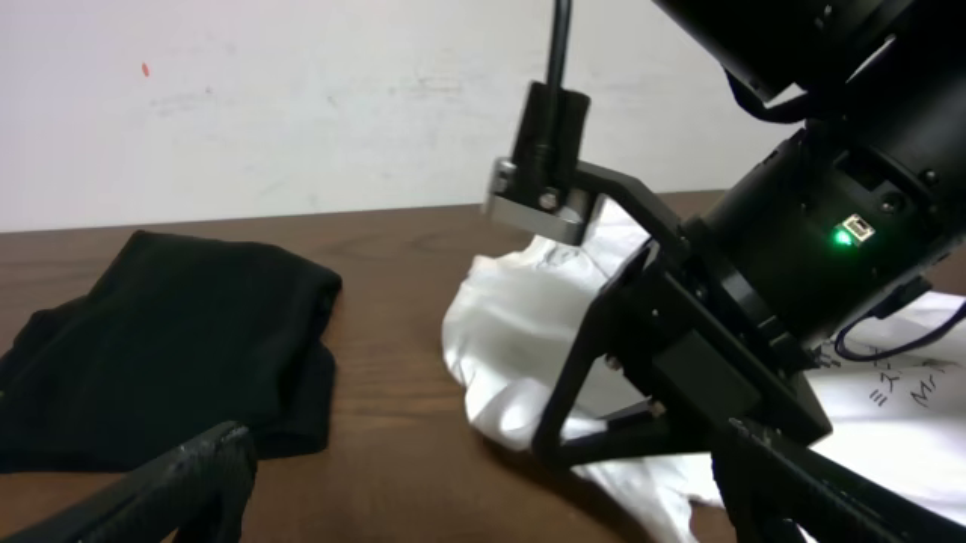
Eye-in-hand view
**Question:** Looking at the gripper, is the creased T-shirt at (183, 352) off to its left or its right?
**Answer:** The answer is left.

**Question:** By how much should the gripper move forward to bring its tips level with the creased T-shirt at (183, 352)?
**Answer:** Around 199 millimetres forward.

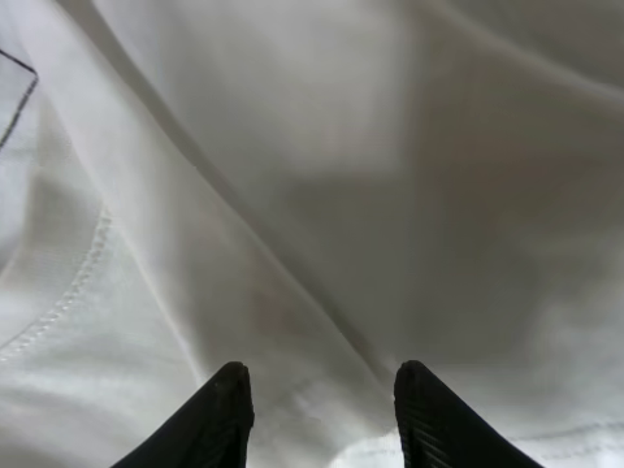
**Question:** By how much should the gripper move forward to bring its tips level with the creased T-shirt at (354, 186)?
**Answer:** Around 26 millimetres forward.

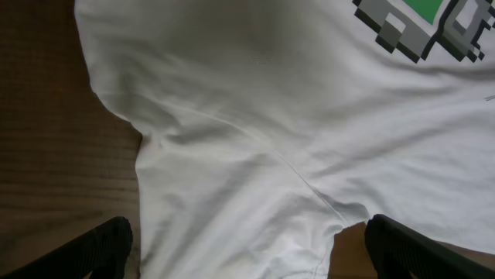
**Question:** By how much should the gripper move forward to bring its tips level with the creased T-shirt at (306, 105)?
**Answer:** Around 113 millimetres forward.

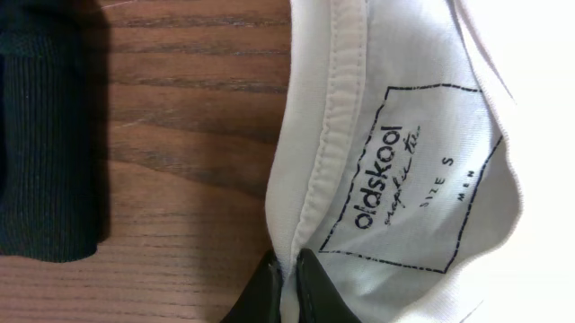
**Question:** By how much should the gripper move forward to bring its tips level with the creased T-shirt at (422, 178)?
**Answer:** Around 8 millimetres forward.

